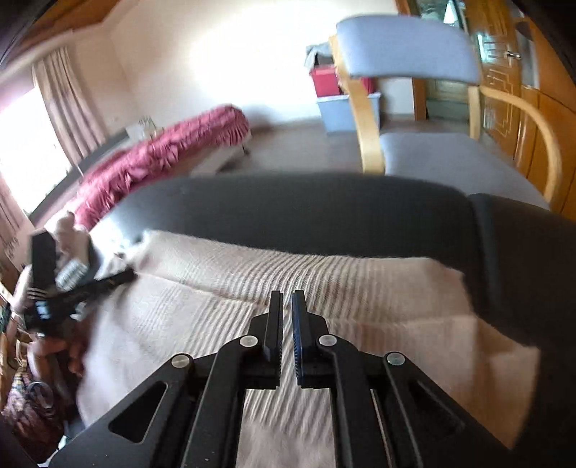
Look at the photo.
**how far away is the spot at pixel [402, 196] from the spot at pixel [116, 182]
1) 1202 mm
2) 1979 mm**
1)

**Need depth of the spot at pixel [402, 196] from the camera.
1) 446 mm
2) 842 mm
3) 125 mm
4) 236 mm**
4)

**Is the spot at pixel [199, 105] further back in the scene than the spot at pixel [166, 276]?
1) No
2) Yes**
2)

